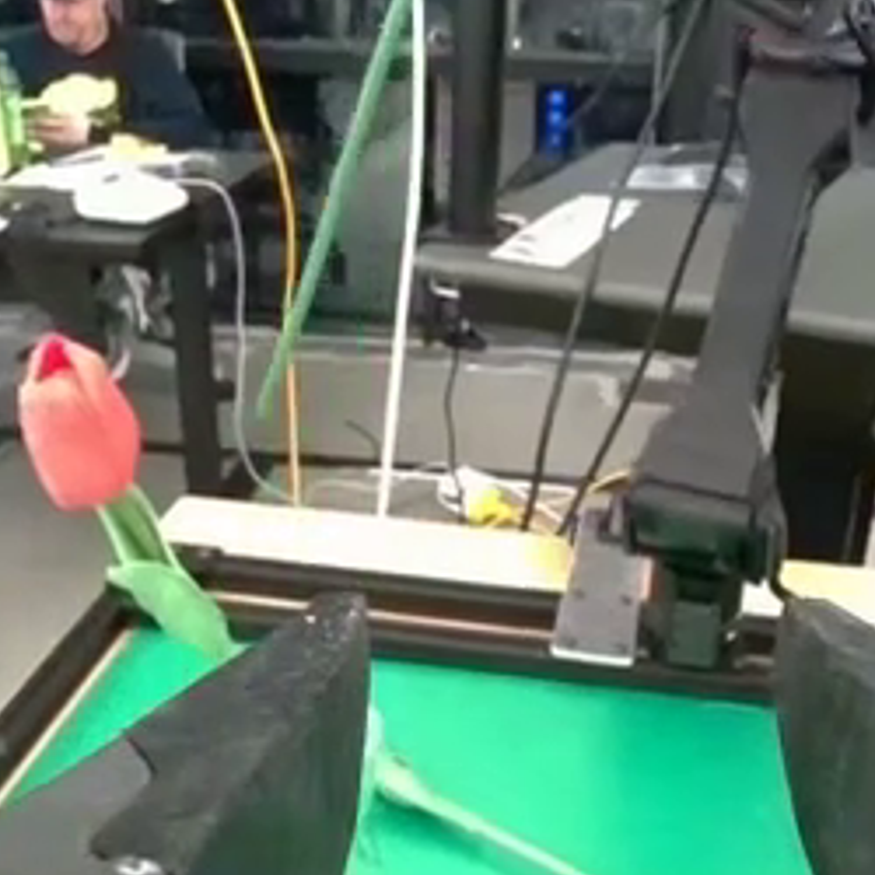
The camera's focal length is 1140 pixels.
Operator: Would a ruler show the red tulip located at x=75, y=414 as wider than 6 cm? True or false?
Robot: false
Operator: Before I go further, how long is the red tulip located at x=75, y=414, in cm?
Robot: about 4.6 cm
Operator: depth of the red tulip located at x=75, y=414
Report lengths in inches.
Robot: about 11.8 in
